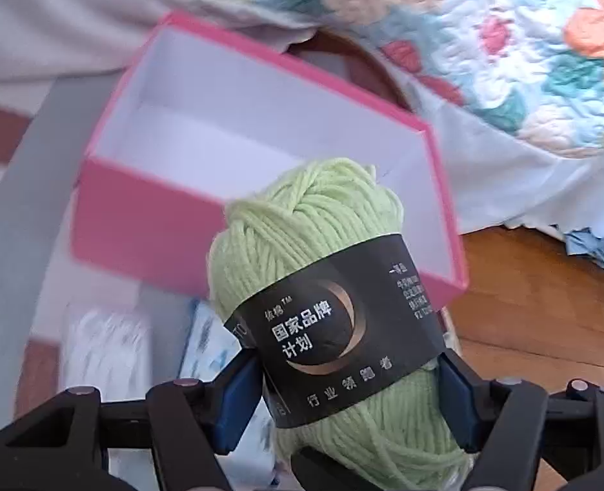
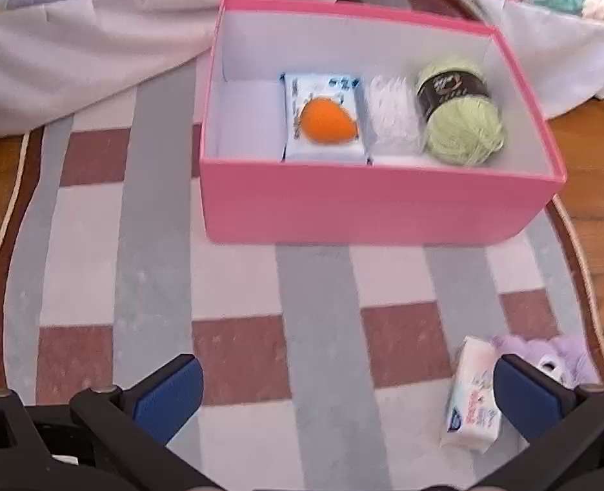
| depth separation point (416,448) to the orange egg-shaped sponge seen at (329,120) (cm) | 8.0 |
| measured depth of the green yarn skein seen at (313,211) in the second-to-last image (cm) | 15.5 |
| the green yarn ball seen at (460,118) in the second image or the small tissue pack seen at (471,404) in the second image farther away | green yarn ball |
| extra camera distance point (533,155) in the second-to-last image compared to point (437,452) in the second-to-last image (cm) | 36.9 |
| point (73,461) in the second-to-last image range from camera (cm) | 6.6 |
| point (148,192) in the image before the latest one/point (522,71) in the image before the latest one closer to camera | point (148,192) in the image before the latest one |
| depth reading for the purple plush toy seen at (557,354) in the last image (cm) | 34.6 |
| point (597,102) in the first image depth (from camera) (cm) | 44.0 |
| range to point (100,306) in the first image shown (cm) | 32.1 |
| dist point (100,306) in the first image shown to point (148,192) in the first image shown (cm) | 10.2 |
